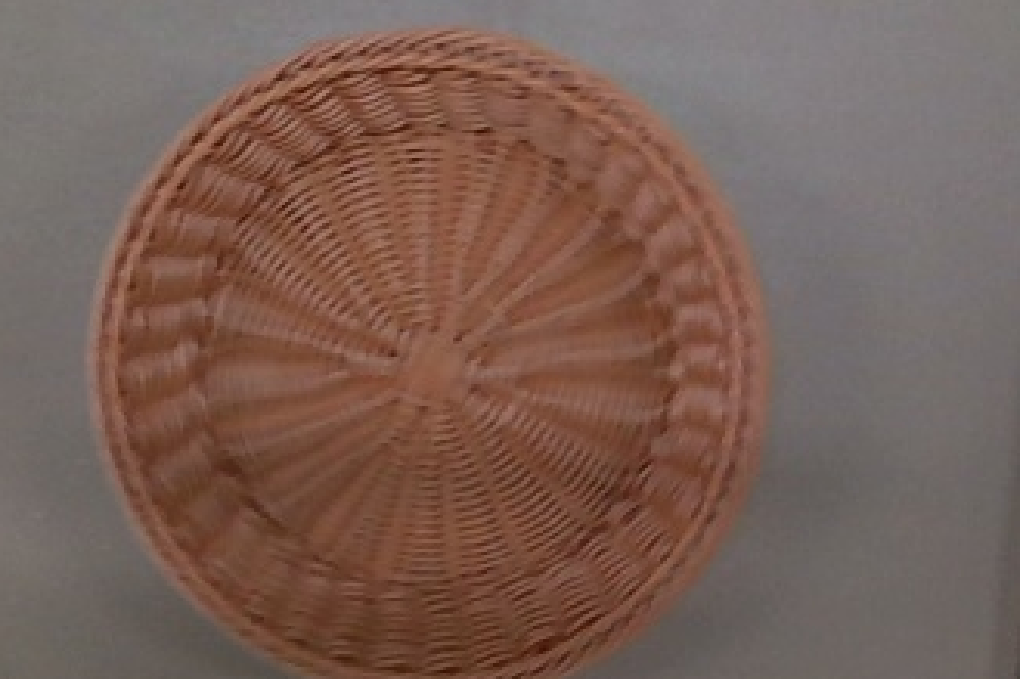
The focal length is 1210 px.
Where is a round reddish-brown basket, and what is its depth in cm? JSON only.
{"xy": [432, 336], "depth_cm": 55.8}
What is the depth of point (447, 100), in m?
0.520
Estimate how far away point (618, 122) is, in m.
0.494
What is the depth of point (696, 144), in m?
0.555
